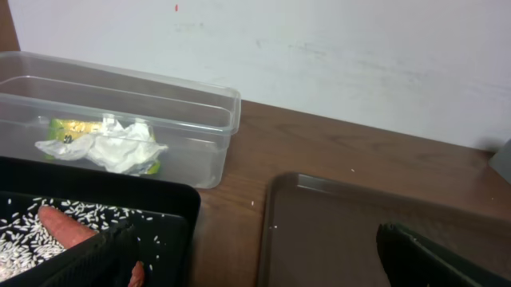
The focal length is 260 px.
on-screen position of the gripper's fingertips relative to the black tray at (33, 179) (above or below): below
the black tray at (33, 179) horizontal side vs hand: left
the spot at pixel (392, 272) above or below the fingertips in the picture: below
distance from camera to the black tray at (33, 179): 11 inches
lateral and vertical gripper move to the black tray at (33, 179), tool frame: 9 inches left, then 3 inches down
